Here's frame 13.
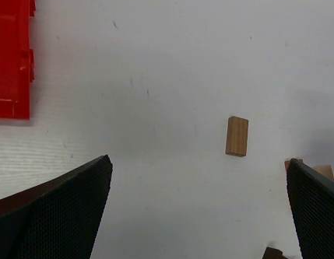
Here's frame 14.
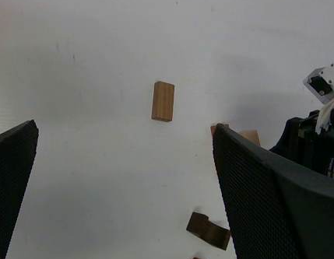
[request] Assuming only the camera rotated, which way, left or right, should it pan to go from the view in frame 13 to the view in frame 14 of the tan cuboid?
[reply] right
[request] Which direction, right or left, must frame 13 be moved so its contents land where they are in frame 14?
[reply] left
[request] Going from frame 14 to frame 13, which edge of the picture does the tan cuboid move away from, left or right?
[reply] left
